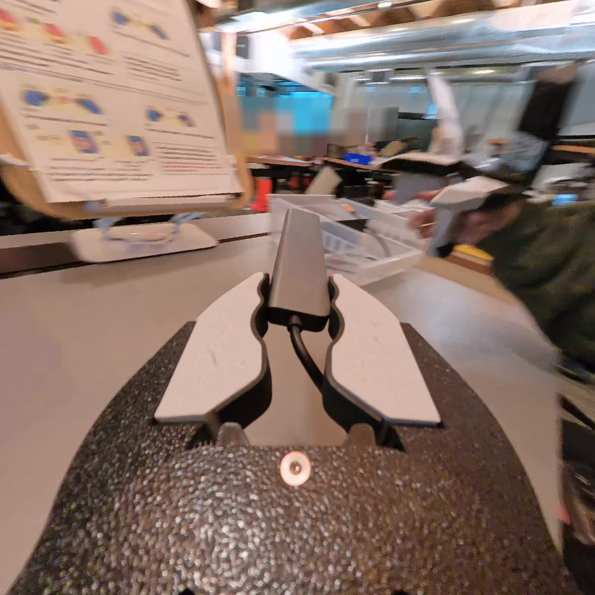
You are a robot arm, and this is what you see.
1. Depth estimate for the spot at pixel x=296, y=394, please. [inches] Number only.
9.6
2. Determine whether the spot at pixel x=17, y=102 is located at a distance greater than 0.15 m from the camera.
Yes
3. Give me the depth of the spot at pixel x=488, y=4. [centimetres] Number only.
421.9
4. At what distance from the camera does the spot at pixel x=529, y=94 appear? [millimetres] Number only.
249
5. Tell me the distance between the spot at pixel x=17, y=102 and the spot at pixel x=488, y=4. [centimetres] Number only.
710.2
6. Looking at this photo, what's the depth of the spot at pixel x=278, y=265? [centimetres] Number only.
13.0
